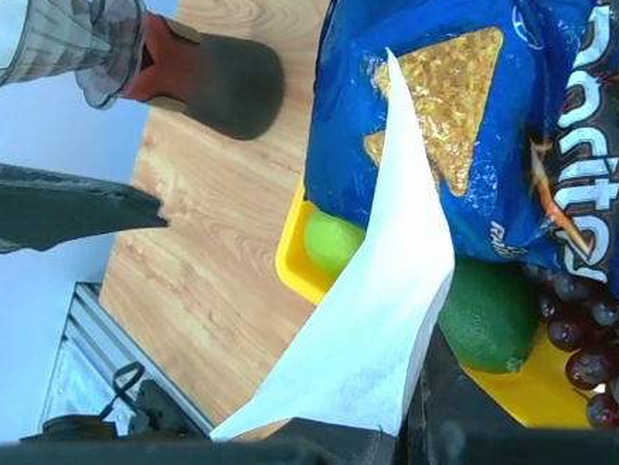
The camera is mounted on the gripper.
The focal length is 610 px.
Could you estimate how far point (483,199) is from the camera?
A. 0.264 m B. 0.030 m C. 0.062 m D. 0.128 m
A
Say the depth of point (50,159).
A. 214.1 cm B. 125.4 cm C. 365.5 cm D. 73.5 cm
D
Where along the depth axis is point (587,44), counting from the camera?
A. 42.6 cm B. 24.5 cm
B
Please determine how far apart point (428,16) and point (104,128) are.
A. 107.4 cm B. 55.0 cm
B
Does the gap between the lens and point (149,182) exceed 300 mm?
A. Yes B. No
A
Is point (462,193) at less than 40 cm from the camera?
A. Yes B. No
A
